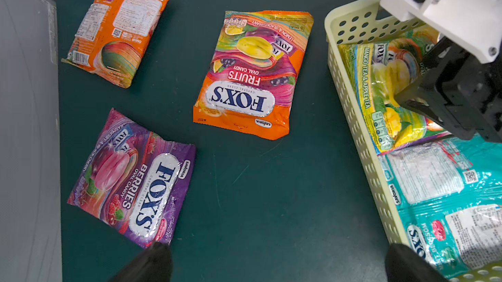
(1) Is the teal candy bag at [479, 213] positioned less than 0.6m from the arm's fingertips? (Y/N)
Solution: Y
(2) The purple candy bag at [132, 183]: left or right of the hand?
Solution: left
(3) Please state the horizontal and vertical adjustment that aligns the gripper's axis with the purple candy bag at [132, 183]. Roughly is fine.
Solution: 0.18m left, 0.10m down
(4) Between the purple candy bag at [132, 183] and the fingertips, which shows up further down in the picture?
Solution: the fingertips
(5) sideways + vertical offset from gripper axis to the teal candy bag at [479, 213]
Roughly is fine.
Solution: 0.22m right, 0.11m down
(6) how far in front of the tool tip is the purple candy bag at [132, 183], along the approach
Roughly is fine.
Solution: 0.16m
